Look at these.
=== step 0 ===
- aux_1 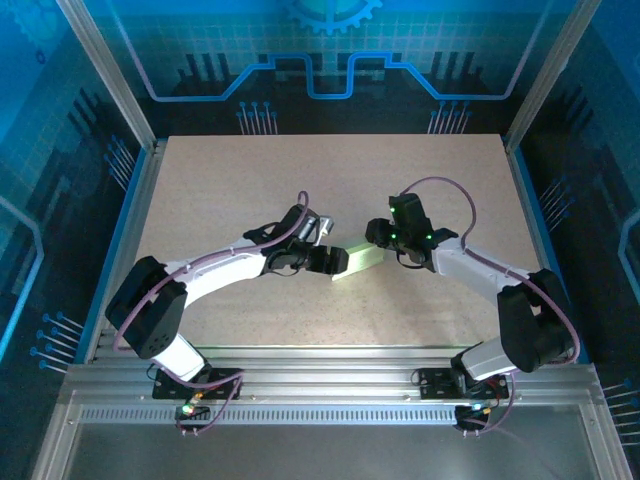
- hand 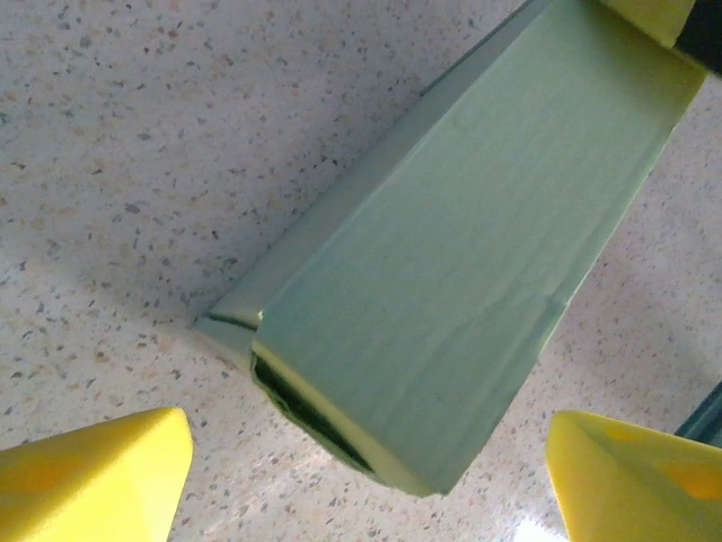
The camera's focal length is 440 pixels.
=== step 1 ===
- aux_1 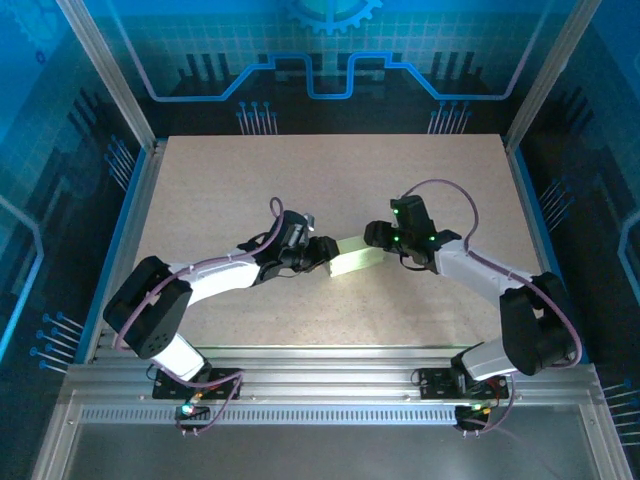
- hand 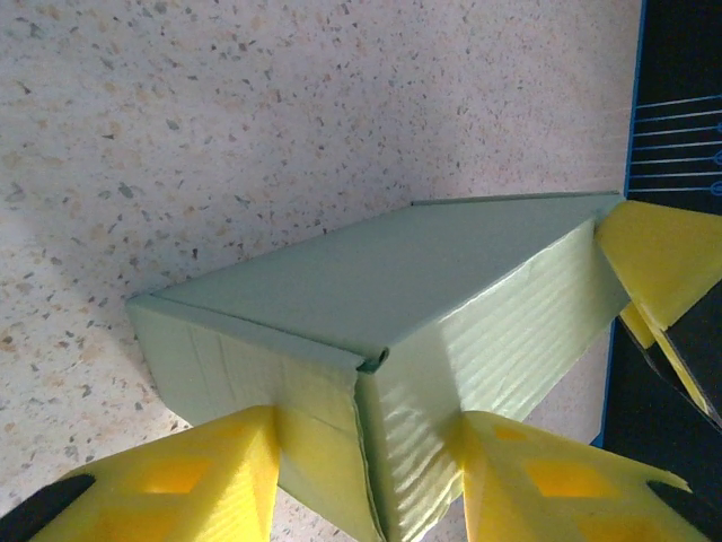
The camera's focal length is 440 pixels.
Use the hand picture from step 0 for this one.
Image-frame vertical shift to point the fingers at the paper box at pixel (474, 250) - Up.
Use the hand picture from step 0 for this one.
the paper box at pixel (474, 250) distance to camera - 84 mm.
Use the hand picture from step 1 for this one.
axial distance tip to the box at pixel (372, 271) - 42 mm.
